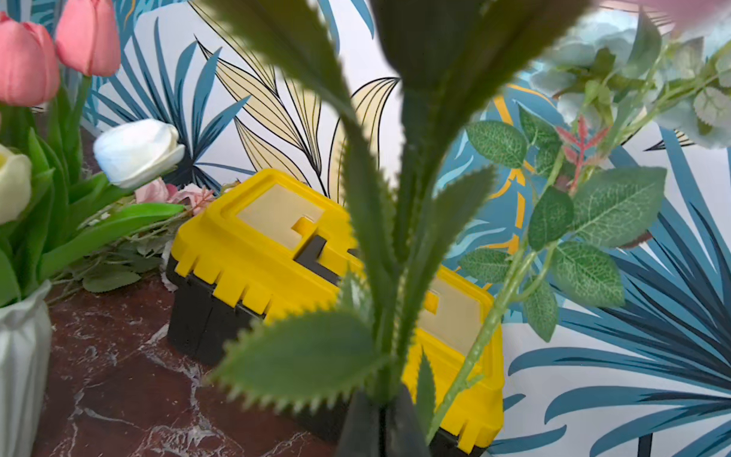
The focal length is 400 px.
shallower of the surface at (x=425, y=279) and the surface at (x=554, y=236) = surface at (x=425, y=279)
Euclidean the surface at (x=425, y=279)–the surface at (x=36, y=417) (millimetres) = 397
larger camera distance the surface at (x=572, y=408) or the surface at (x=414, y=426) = surface at (x=572, y=408)
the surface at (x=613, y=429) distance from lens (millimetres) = 520
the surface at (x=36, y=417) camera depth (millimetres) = 347
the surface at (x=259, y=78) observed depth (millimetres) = 583
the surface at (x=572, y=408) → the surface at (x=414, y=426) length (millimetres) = 547
